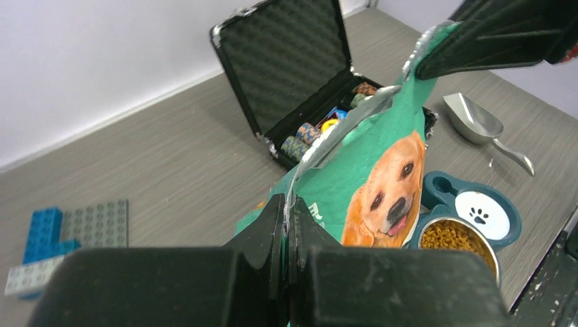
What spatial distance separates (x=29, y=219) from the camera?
47.0cm

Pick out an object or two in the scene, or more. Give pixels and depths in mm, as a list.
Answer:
- metal scoop [480, 122]: 624 mm
- golden retriever [388, 184]: 212 mm

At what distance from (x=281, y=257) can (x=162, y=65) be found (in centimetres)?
63.9

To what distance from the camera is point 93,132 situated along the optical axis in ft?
1.898

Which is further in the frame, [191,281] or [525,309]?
[525,309]

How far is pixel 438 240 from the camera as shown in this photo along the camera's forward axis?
0.421 m

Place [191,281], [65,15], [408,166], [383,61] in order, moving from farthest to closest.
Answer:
[383,61] > [65,15] > [408,166] > [191,281]

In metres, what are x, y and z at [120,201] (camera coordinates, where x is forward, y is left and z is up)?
(0.487, 0.280, -0.063)

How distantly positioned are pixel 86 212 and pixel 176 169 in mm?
155

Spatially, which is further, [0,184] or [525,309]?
[0,184]

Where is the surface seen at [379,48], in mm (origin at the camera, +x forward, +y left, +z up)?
(796, -245, 314)

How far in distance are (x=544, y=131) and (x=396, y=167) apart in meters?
0.658

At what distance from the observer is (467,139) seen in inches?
24.14

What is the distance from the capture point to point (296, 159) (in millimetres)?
523

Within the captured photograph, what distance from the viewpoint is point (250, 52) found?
0.485 meters

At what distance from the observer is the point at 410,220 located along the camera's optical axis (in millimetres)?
254

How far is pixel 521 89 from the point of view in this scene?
0.727 meters

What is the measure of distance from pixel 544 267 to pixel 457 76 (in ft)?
1.563
